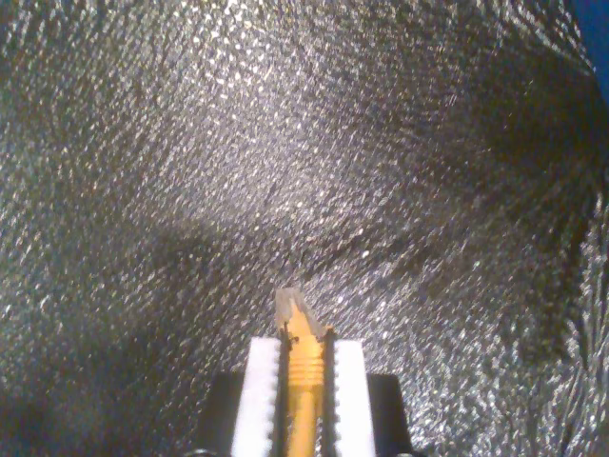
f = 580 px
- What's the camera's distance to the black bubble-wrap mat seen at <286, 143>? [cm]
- It's roughly 39.6 centimeters from the lens.
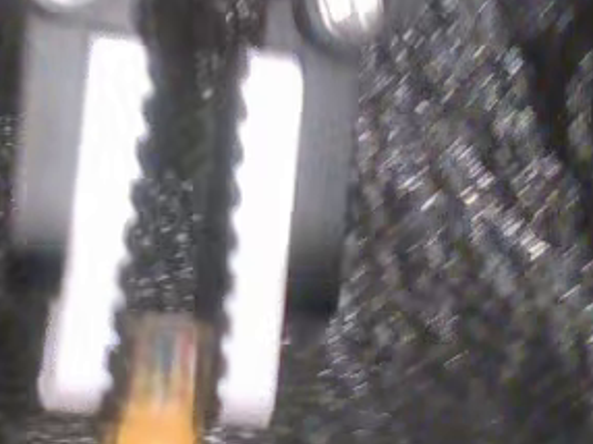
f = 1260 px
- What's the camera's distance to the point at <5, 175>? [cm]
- It's roughly 46.4 centimeters from the lens.
